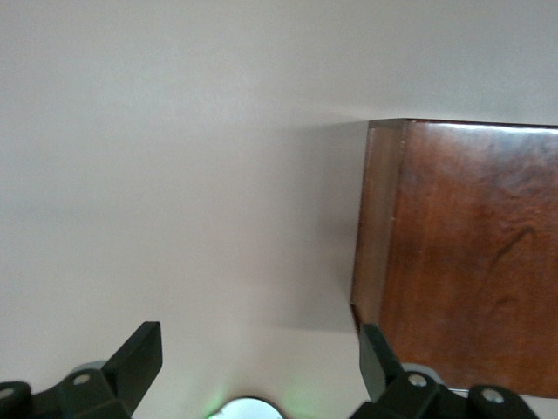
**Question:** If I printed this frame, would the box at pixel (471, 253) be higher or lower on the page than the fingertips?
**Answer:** In the frame, the box at pixel (471, 253) appears higher than the fingertips.

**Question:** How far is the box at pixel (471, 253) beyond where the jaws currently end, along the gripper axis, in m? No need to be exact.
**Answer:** That'd be 0.24 meters.

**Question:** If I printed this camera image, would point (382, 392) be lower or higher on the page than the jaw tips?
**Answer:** Point (382, 392) is lower in the camera image.

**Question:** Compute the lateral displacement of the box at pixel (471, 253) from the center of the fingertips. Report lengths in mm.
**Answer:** I'd say 235 millimeters to the right.

